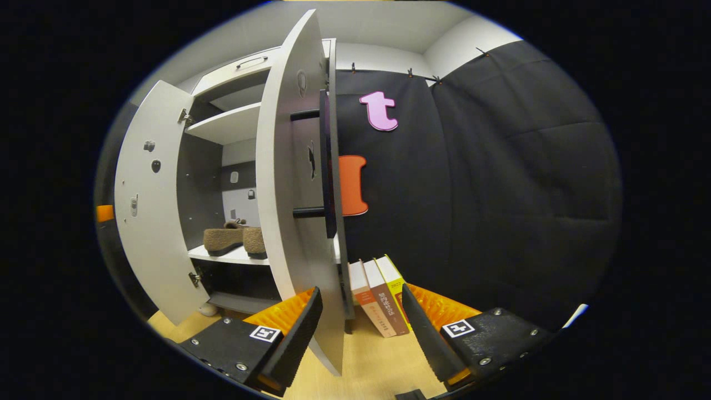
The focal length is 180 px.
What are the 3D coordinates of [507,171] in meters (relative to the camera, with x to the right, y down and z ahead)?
(0.713, -0.174, 0.603)

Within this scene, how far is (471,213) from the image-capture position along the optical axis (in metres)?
0.828

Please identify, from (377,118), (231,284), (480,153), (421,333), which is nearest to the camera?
(421,333)

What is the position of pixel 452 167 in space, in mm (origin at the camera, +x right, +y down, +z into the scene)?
(576, -252, 939)

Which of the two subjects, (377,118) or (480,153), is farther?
(377,118)

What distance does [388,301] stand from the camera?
428 mm

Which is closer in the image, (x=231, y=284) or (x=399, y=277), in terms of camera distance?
(x=399, y=277)

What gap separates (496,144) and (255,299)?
1.304 meters

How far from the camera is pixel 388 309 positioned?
436mm

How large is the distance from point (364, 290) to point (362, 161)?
0.723 meters

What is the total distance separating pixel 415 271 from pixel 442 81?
1.490 metres

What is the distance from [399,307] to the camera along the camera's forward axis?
17.34 inches

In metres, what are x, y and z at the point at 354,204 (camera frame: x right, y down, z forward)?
(-0.010, 0.002, 0.931)

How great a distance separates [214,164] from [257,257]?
55.8 cm

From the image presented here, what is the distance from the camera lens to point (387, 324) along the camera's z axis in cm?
45.3

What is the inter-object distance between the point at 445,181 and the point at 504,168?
0.377m

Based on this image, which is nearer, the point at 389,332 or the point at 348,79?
the point at 389,332

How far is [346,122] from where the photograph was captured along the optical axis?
0.898m

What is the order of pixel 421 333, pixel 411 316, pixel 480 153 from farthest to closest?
pixel 480 153 > pixel 411 316 > pixel 421 333

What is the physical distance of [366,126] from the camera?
2.990 feet

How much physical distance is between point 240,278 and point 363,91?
1324 millimetres

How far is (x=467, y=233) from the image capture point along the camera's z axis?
0.851m

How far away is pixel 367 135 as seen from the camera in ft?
3.006
